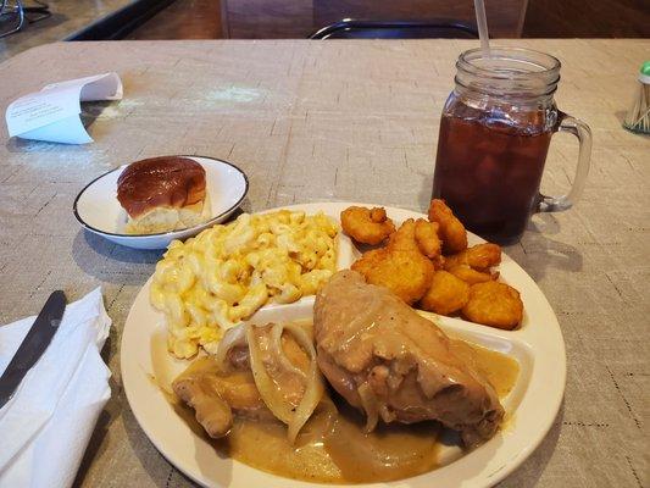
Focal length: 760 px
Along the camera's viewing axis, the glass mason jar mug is 473 millimetres out.
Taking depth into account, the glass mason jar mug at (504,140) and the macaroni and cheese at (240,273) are 182 millimetres apart.
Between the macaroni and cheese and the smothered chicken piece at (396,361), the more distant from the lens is the macaroni and cheese.
